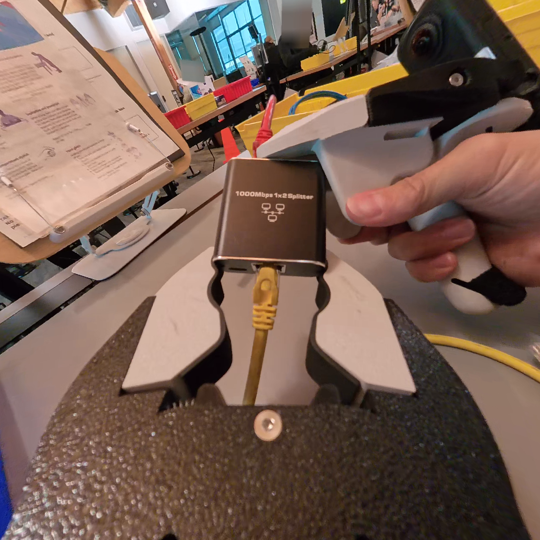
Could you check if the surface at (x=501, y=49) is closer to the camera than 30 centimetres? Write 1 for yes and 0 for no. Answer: 1
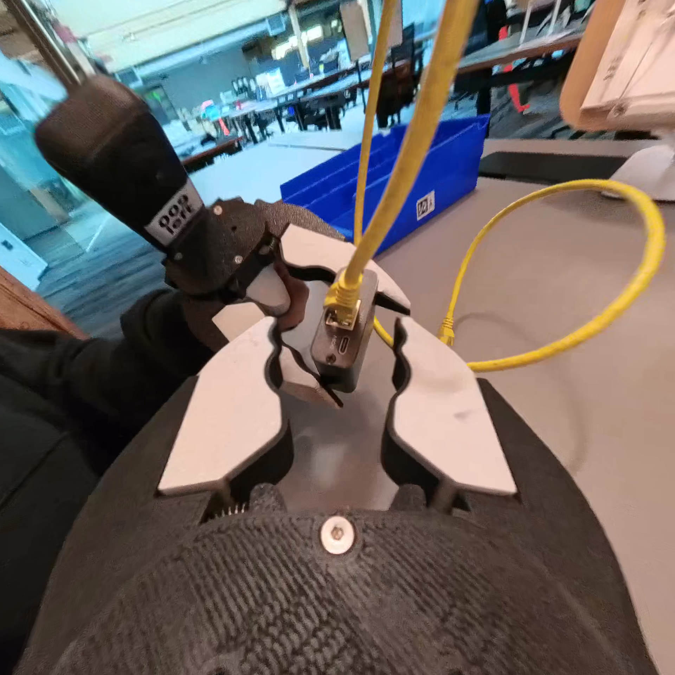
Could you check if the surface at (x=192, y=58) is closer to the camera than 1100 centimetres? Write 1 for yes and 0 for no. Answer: 1
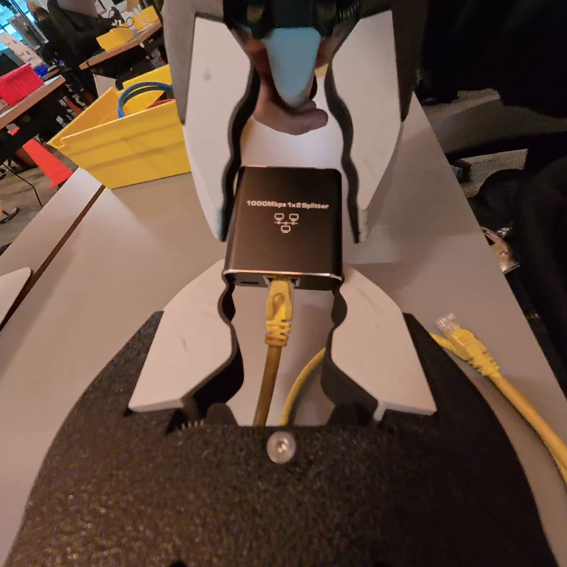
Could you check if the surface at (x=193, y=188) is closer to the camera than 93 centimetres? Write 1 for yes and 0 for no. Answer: 1
